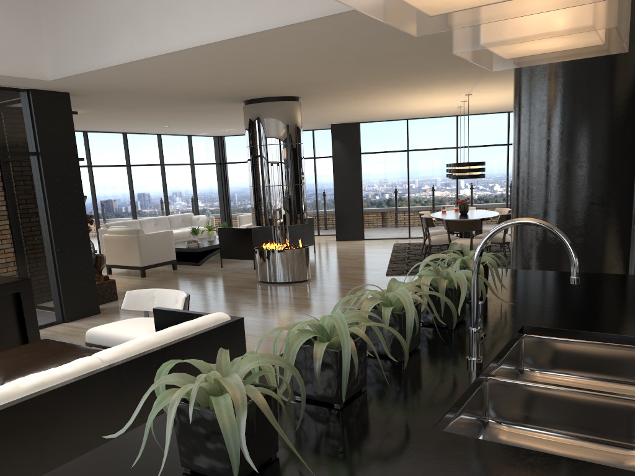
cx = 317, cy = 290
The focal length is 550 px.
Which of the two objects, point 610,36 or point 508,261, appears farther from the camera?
point 508,261

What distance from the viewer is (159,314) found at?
3.90m

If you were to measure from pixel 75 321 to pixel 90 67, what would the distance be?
303 centimetres

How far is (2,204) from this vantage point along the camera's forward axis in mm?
6074

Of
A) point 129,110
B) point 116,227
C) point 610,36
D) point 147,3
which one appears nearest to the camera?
point 610,36

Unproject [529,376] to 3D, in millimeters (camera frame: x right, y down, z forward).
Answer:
(751, 305, 1935)

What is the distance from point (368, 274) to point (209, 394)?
778 cm

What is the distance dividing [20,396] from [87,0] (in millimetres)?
4388

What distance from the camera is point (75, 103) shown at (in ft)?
24.5

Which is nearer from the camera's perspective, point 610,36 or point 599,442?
point 599,442

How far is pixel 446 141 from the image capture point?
40.7 ft

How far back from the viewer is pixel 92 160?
11.4 m

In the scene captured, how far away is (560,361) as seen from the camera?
1.89 meters

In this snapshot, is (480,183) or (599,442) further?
(480,183)

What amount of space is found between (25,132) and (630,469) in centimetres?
677

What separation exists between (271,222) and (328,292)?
1486mm

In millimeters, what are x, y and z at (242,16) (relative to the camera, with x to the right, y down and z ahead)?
(-595, -2167, 4326)

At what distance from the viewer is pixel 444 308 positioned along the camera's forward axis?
1.94 metres

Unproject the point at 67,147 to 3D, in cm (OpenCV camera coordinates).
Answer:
(-300, -172, 657)

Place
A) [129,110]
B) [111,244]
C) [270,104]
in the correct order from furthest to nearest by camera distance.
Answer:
[111,244]
[129,110]
[270,104]

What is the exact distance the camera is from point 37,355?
3.86 meters

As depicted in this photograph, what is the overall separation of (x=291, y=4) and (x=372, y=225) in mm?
9211

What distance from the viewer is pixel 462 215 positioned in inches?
377
